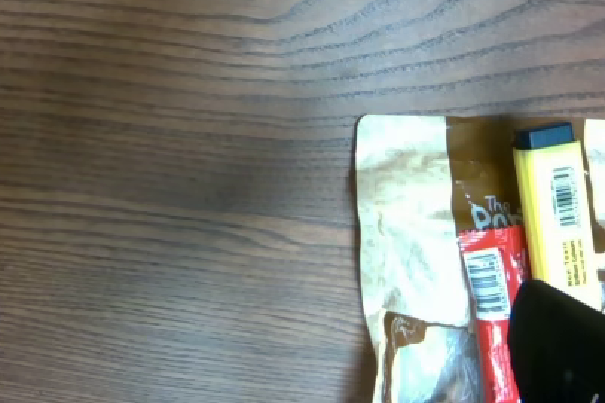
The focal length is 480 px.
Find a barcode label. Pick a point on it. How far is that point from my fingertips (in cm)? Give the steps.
Where the fingertips would meet: pixel (237, 307), depth ≈ 9.5 cm
Barcode label: pixel (564, 174), depth ≈ 20.3 cm
Ahead = object depth − fingertip depth = 20.3 − 9.5 = 10.8 cm
Right of the fingertips ≈ 13.7 cm
Down from the fingertips ≈ -1.8 cm
Distance = √(ahead² + right² + down²) = √(10.8² + 13.7² + (-1.8)²) = 17.5 cm
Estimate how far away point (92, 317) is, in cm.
26.3
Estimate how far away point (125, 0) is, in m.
0.23
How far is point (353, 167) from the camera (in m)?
0.24
